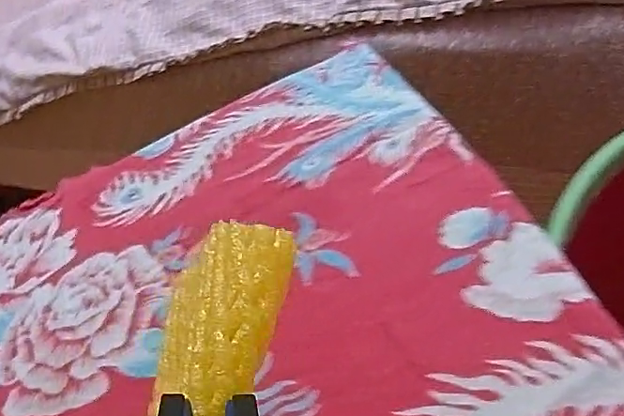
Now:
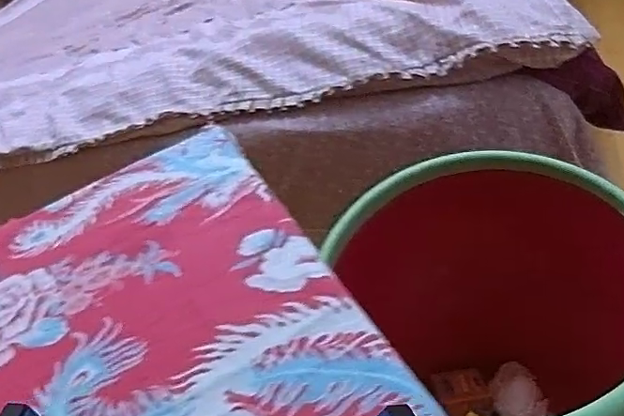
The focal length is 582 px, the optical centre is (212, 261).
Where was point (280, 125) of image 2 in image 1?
[412, 40]
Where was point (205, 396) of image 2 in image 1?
out of view
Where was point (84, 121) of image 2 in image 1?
[171, 35]
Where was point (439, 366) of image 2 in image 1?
out of view
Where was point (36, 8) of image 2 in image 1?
out of view
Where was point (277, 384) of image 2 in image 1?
out of view
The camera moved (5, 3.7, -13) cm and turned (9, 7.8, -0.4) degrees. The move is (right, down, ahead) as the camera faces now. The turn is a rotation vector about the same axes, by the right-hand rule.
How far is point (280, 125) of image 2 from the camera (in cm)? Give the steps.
Same point in image 1: (412, 40)
Lens distortion: too large to triangulate
Estimated depth ≈ 76.6 cm
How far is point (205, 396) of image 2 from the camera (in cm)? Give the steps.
Same point in image 1: out of view, so can't triangulate
Estimated depth ≈ 29.6 cm
